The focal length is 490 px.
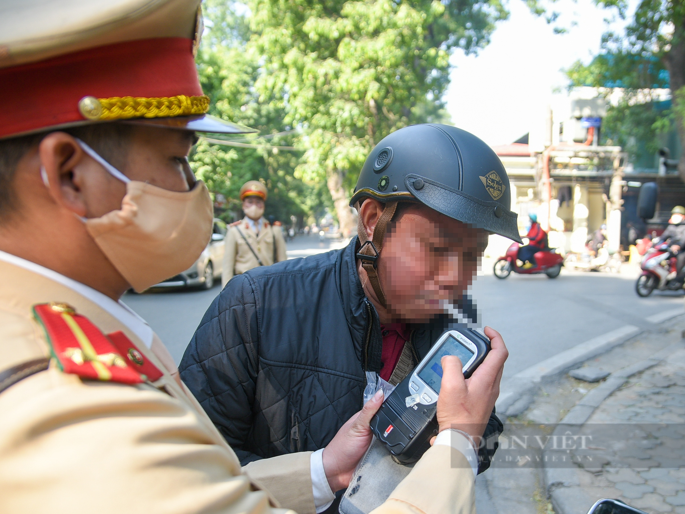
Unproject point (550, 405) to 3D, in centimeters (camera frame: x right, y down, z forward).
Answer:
(195, 139, 459)

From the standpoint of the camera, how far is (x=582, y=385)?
16.8 feet

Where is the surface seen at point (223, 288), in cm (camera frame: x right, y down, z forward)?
(-42, 11, 179)

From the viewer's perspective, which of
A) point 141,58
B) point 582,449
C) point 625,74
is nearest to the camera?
point 141,58

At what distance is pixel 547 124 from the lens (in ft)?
56.0

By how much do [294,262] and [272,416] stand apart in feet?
1.88

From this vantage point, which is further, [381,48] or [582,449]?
[381,48]

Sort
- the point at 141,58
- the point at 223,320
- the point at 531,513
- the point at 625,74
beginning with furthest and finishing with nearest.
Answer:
the point at 625,74
the point at 531,513
the point at 223,320
the point at 141,58

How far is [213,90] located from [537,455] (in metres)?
12.5

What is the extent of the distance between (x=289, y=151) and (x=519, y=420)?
102ft

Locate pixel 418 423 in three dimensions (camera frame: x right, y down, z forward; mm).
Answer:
(193, 421, 1248)

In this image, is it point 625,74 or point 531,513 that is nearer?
point 531,513

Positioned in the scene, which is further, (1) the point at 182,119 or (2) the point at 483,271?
(2) the point at 483,271

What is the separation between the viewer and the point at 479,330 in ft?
5.05

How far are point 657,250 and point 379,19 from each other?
7.84 metres

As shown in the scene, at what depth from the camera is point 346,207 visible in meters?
19.7

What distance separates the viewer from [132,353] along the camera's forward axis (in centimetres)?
79

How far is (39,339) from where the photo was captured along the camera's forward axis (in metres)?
0.68

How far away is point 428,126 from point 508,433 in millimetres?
3109

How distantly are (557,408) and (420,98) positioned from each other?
1034 centimetres

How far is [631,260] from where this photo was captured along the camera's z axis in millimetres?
17854

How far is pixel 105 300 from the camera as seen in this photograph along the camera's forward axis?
866mm

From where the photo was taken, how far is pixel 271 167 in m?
35.2
